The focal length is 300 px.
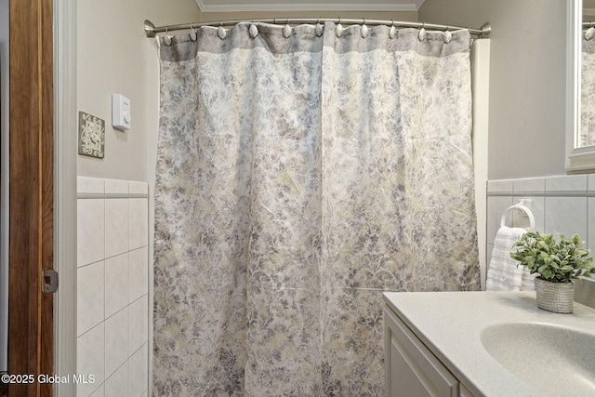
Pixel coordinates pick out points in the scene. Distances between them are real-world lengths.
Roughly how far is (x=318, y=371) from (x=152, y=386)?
83 centimetres

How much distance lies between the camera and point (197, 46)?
1.47 m

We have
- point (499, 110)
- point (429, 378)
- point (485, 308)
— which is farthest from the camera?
point (499, 110)

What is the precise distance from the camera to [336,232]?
1.46 m

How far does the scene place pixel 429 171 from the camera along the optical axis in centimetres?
147

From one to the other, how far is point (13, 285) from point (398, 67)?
169 cm

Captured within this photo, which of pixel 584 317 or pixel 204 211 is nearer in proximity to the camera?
pixel 584 317

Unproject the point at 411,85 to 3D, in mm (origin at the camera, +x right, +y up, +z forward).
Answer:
(555, 553, 1444)

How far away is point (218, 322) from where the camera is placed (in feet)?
4.86

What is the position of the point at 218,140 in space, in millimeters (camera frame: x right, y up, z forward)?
(-389, 282, 1449)

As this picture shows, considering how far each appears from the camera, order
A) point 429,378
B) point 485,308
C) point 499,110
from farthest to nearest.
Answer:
1. point 499,110
2. point 485,308
3. point 429,378

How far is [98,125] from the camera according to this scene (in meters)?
1.10

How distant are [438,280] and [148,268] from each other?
1.44m

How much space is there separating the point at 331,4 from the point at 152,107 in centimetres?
146

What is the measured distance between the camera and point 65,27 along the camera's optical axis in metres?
0.92

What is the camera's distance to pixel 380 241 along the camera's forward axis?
144cm

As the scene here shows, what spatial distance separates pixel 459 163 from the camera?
1433 mm

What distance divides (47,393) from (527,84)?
1969 millimetres

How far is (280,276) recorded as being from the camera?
144 cm

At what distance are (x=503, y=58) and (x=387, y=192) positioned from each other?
773 mm

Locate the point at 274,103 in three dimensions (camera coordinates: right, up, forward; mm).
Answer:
(-111, 463, 1448)

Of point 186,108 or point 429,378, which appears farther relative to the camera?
point 186,108

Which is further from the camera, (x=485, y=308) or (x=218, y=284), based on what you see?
(x=218, y=284)
